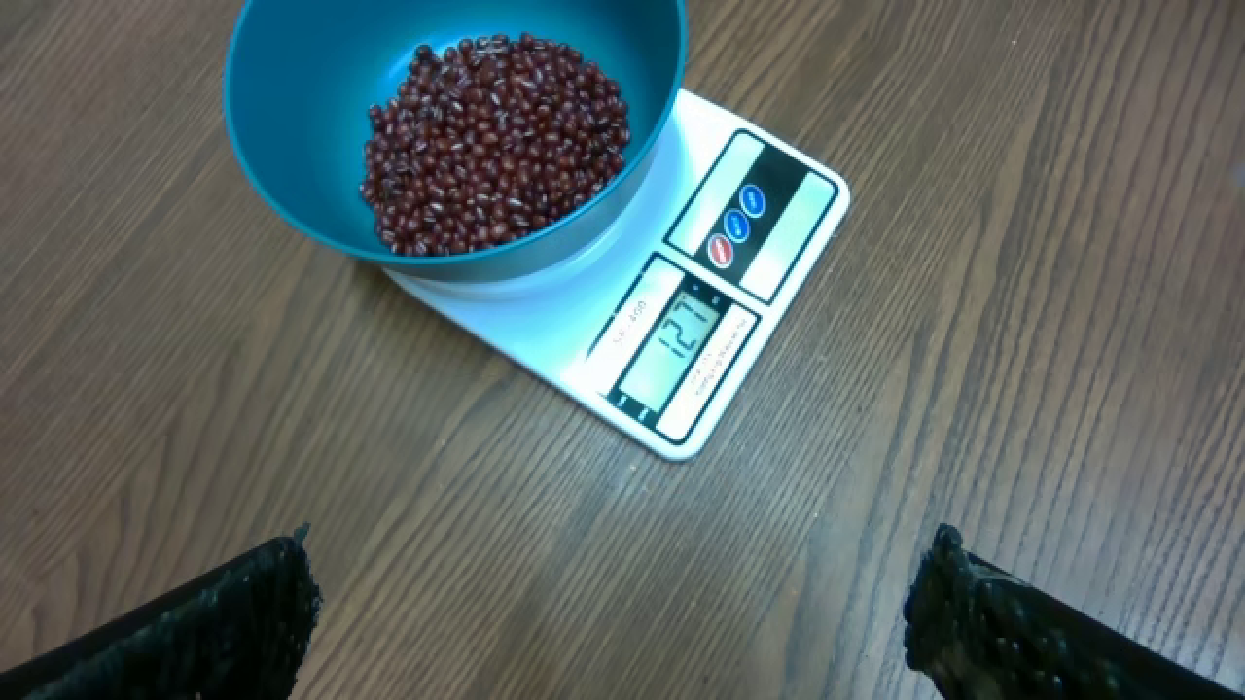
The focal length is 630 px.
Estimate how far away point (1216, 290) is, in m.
0.275
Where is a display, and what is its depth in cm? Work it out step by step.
Position in the image: (668, 352)
Edges: (638, 400), (701, 301)
Apparent span = √((701 − 638)² + (400 − 301)²) = 117 px
Real span ≈ 5.1 cm
Distance from the camera = focal length × real span / apparent span = 630 × 5.1 / 117 = 27.5 cm
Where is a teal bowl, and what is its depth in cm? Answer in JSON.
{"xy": [321, 51], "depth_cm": 26.2}
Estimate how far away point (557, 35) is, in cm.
28.9
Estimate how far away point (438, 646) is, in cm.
26.7
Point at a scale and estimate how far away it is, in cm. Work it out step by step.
Position in the image: (637, 323)
Edges: (537, 374), (705, 101)
Apparent span = √((705 − 537)² + (374 − 101)²) = 321 px
Real span ≈ 15.1 cm
Distance from the camera = focal length × real span / apparent span = 630 × 15.1 / 321 = 29.6 cm
